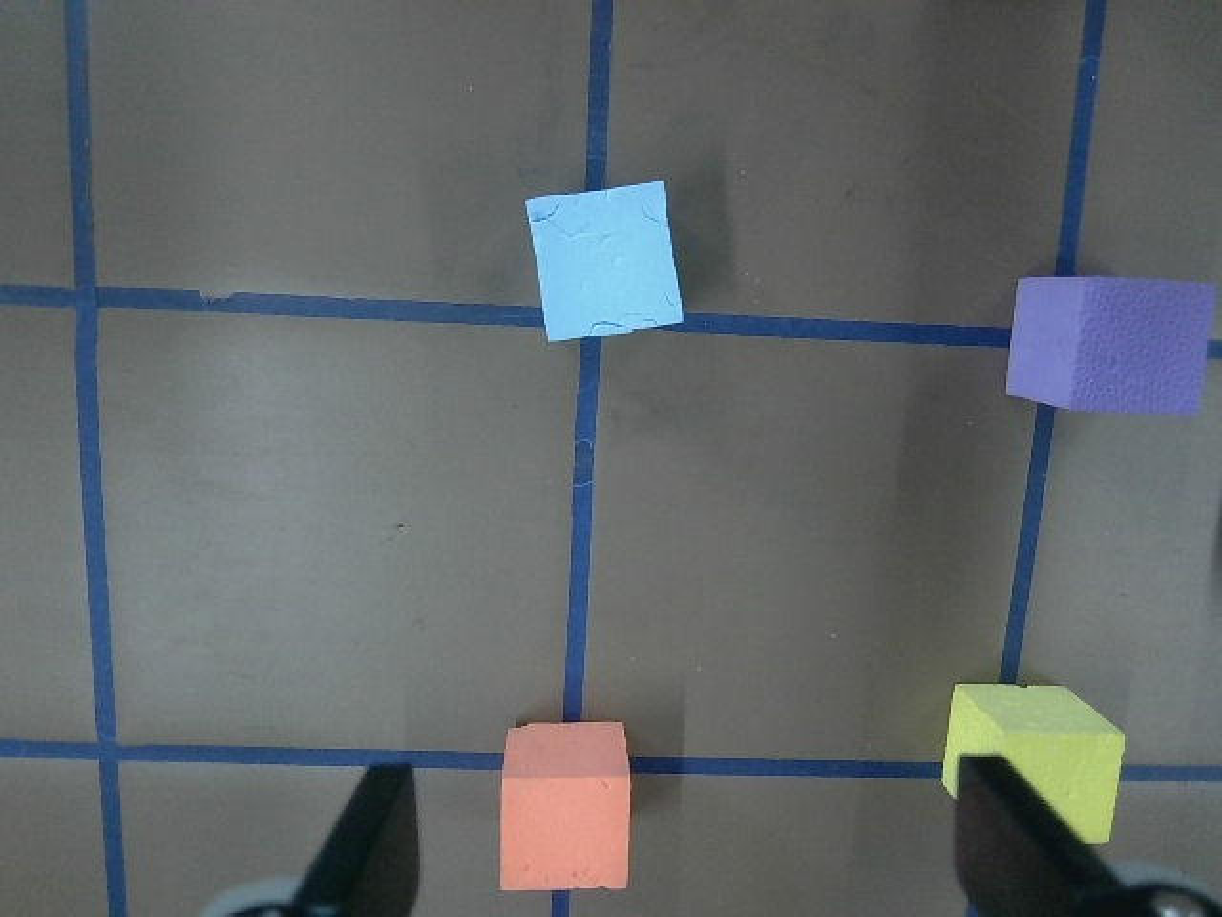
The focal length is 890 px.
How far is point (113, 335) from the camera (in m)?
0.430
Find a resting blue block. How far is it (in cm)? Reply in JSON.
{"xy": [604, 256], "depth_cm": 37.5}
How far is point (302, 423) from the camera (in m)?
0.442
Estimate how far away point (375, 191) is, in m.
0.424
